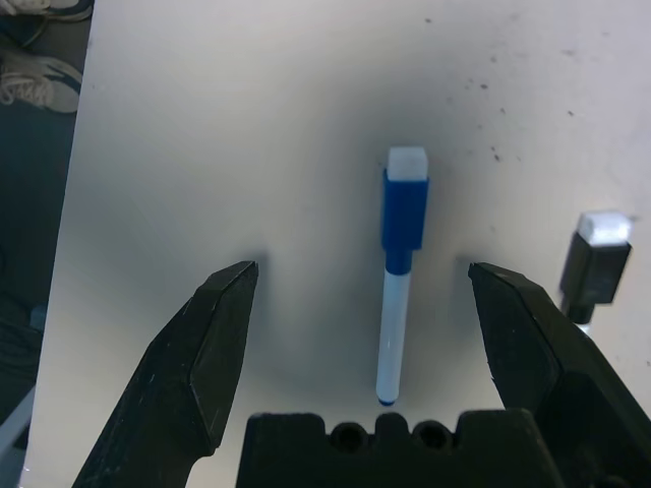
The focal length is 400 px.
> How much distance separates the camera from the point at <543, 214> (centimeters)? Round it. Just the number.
13
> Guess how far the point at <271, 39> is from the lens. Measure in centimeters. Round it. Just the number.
11
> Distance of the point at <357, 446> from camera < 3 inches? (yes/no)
yes
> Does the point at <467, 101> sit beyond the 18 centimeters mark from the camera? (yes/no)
no
